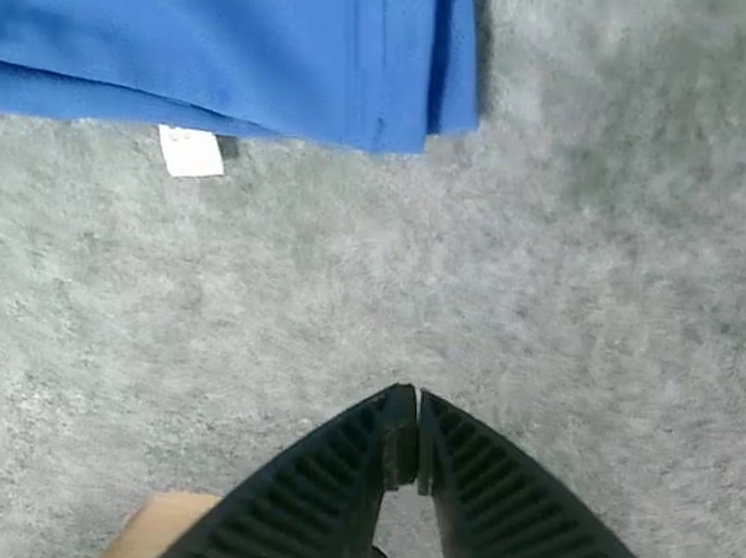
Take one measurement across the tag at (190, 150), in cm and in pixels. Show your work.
Physical span ≈ 1.6 cm
Endpoints: (161, 150), (219, 150)
Span in the image = 219 - 161 = 58 px
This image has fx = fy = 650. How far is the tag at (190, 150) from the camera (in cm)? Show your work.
Distance from the camera = focal length * physical span / span in the image = 650 * 1.6 / 58 = 17.9 cm
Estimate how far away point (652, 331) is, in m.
0.186
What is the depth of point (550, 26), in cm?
15.1
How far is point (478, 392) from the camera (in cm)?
20.6
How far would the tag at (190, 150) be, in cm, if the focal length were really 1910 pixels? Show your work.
Distance from the camera = focal length * physical span / span in the image = 1910 * 1.6 / 58 = 52.7 cm
